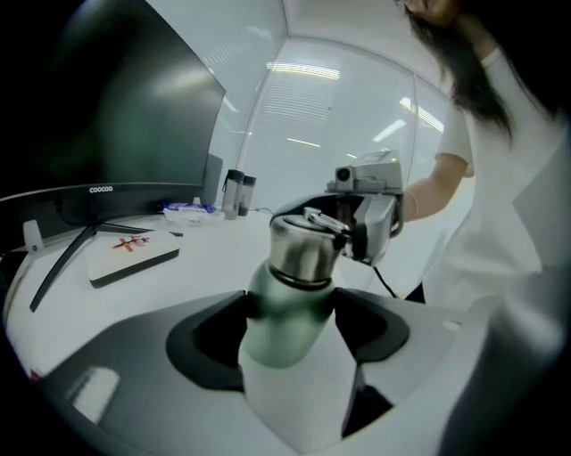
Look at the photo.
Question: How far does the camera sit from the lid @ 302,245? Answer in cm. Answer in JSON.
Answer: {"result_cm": 8.4}

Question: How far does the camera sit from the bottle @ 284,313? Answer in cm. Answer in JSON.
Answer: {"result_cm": 8.4}

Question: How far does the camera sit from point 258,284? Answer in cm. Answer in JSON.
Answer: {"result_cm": 9.5}

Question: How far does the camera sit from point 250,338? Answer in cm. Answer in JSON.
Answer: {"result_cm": 10.0}

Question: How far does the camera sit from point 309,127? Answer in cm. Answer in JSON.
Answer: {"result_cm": 73.5}

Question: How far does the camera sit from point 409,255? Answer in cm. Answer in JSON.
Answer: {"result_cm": 79.9}

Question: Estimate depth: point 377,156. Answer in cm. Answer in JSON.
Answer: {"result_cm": 15.0}

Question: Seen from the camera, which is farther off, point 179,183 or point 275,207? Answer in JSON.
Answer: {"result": "point 275,207"}

